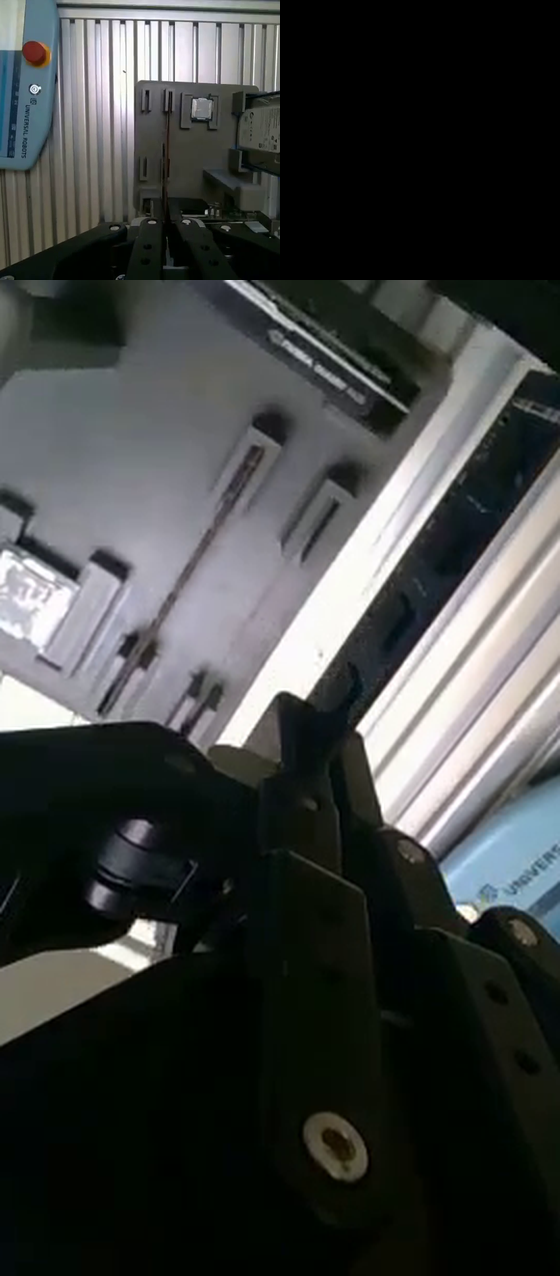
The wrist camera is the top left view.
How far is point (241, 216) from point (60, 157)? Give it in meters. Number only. 0.295
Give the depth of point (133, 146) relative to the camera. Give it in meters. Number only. 0.385
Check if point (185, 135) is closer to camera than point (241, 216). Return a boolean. False
